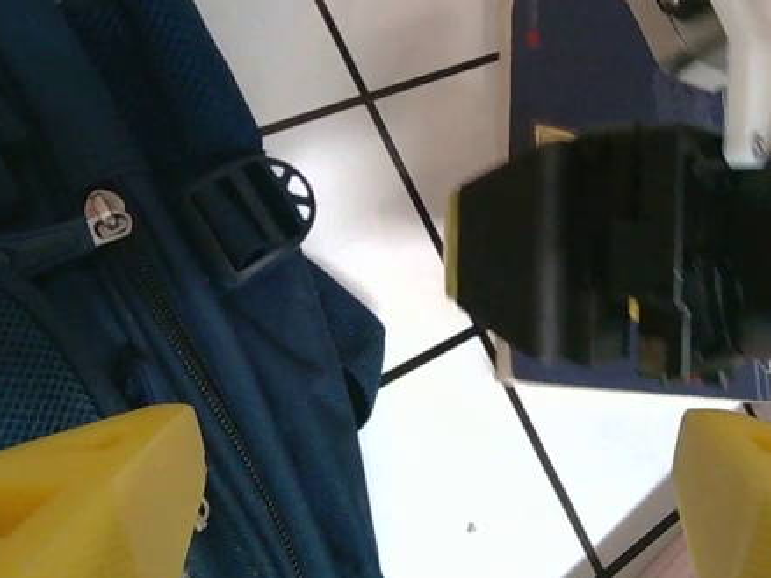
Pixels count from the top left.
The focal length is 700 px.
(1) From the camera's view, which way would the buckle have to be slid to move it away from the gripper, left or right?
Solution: left
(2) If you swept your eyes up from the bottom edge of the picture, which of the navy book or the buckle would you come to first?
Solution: the buckle
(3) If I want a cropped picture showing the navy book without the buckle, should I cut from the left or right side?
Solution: left
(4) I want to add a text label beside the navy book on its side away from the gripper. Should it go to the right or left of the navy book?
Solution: right
